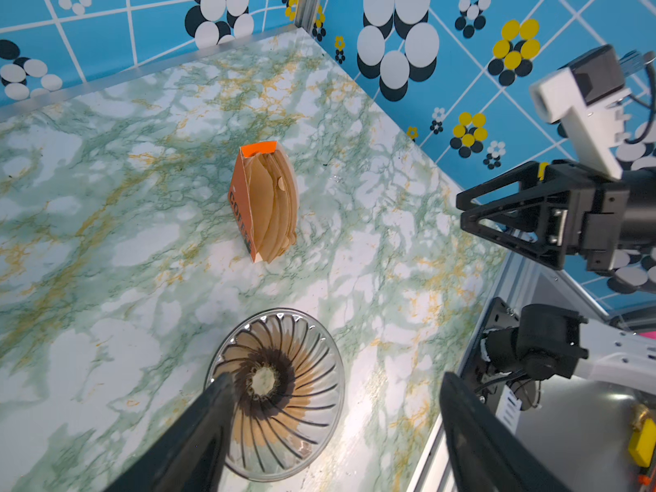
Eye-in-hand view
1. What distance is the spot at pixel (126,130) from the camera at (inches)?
16.5
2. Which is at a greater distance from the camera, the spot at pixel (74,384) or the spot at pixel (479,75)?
spot at pixel (479,75)
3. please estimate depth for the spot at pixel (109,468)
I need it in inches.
11.7
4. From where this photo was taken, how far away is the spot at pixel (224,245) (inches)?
16.1
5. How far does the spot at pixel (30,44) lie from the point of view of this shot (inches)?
14.6
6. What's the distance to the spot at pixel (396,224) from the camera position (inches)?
20.9
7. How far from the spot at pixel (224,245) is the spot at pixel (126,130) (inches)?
9.0
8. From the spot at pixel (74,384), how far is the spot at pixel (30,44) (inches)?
16.5
